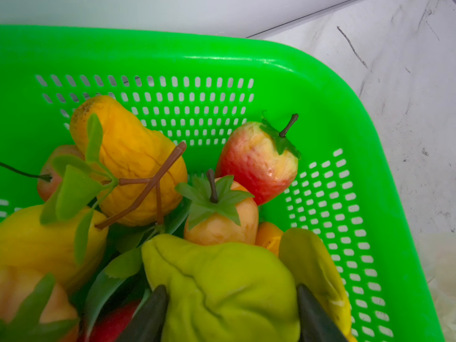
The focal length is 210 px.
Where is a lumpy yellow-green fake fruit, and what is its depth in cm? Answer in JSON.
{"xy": [232, 324], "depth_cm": 6.8}
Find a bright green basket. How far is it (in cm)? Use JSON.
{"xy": [17, 77], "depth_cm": 11.1}
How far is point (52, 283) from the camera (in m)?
0.090
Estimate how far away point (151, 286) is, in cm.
9.5
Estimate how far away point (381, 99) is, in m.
0.280
